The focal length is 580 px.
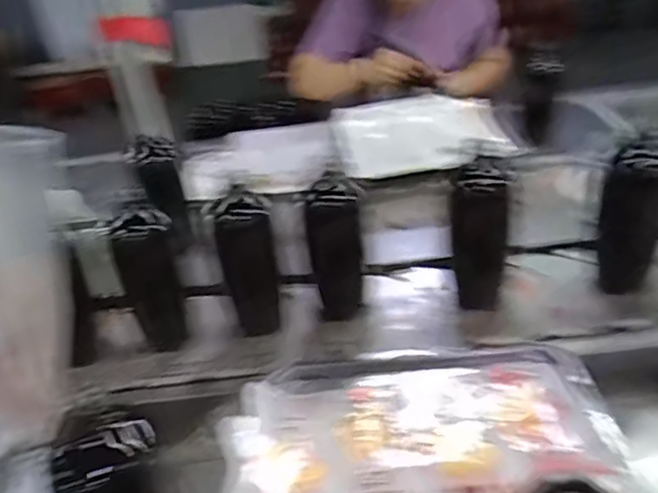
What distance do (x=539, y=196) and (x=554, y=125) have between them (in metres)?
0.363

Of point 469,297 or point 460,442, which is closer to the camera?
point 460,442

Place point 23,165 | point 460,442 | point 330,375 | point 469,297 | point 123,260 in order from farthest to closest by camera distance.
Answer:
1. point 469,297
2. point 123,260
3. point 330,375
4. point 460,442
5. point 23,165

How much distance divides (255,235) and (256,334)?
130mm

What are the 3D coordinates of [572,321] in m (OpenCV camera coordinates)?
(0.297, 0.092, 0.703)

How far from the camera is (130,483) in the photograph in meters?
0.395

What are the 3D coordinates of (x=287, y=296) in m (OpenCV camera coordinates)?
(-0.054, 0.065, 0.749)

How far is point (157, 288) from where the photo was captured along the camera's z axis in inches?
27.20

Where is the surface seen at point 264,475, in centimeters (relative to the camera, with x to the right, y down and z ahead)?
(-5.4, 19.3, 48.9)

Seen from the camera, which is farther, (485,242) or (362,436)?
(485,242)

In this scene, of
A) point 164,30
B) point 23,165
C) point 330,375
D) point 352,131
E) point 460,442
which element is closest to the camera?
point 23,165

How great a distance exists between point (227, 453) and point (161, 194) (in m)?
0.527

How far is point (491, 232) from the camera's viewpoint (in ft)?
2.281

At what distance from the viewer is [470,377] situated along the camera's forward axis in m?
0.540

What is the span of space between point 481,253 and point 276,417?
329 mm

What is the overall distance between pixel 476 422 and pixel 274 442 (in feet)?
0.585

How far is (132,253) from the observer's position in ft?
2.194

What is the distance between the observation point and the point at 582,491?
35.1 centimetres

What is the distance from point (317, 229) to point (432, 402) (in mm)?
254

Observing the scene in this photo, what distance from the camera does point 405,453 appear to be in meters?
0.496

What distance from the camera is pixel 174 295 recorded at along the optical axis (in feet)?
2.357

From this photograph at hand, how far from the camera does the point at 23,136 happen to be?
415mm

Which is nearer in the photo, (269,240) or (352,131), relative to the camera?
(269,240)
